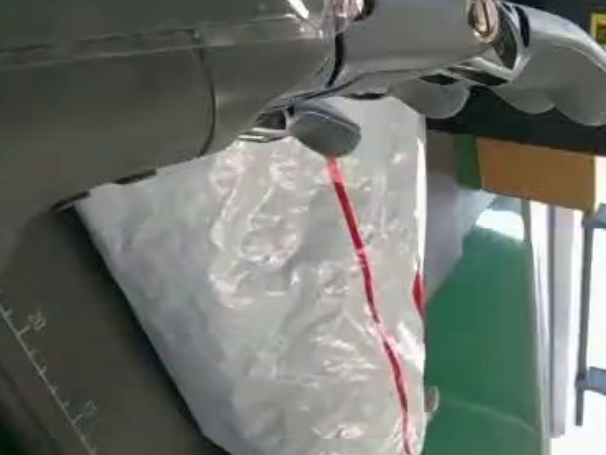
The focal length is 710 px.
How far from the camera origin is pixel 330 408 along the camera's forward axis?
0.323 metres

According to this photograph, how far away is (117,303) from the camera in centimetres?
31.7

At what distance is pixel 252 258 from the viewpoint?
0.287m

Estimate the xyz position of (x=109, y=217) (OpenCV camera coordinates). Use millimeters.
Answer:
(-67, -3, 273)

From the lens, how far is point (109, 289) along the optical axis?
12.31 inches

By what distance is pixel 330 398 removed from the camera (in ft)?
1.053

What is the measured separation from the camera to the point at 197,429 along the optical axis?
0.371 m

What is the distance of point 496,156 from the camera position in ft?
2.082

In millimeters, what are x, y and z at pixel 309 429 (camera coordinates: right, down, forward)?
(3, 93, 324)

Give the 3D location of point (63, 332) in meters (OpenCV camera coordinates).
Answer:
(-0.091, 0.042, 0.295)

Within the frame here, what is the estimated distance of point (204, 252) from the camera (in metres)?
0.278

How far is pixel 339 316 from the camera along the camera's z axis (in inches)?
12.19
